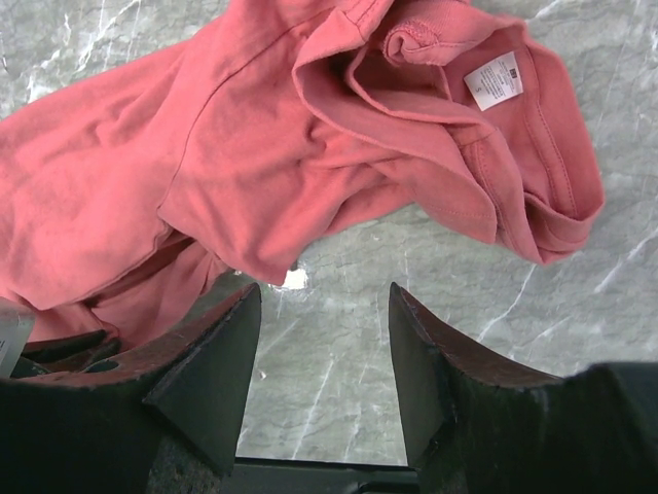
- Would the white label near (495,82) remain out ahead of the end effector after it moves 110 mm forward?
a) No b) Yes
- b)
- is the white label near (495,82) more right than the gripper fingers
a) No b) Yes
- b)
